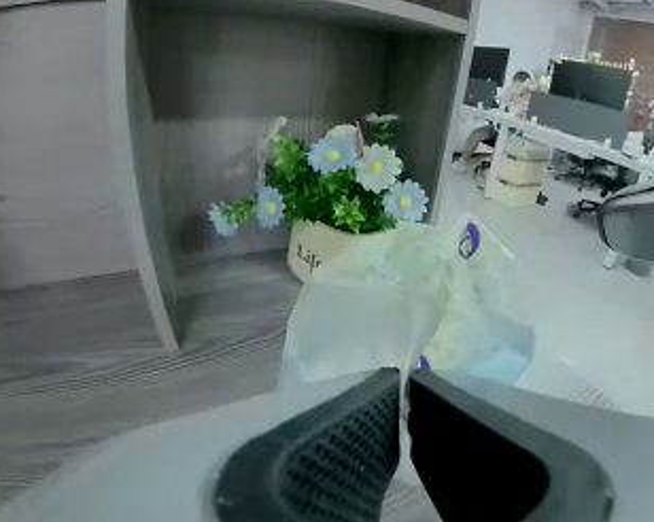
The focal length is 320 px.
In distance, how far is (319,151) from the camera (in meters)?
0.237

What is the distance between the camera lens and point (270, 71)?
0.955 feet

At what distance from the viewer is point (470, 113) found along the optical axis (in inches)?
92.82

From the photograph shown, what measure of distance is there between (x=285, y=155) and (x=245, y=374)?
189mm

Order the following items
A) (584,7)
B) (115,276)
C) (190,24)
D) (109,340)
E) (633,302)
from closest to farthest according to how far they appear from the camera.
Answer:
1. (190,24)
2. (109,340)
3. (115,276)
4. (633,302)
5. (584,7)

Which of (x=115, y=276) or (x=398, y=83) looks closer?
(x=398, y=83)

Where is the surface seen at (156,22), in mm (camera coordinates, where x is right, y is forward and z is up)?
(-160, 229, 198)

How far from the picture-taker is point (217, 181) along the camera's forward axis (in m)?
0.337

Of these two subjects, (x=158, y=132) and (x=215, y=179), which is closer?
(x=158, y=132)

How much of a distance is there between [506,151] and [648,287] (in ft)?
4.860

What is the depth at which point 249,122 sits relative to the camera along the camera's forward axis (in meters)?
0.315

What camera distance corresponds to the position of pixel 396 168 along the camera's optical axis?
22.8cm

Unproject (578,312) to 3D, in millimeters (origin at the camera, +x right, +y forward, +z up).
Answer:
(1208, 1278, -297)

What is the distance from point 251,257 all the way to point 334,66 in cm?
23.7

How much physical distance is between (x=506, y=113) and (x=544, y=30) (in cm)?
218.3

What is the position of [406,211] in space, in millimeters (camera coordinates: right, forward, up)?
(64, 252, 40)

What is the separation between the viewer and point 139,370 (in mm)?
255

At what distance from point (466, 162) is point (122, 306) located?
3413 mm

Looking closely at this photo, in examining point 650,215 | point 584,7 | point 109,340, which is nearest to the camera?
point 650,215

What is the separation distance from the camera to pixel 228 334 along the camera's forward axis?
29.6cm

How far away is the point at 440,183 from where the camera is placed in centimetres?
28.0

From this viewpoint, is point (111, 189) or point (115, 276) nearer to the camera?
point (111, 189)

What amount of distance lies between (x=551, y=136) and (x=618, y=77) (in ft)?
1.974
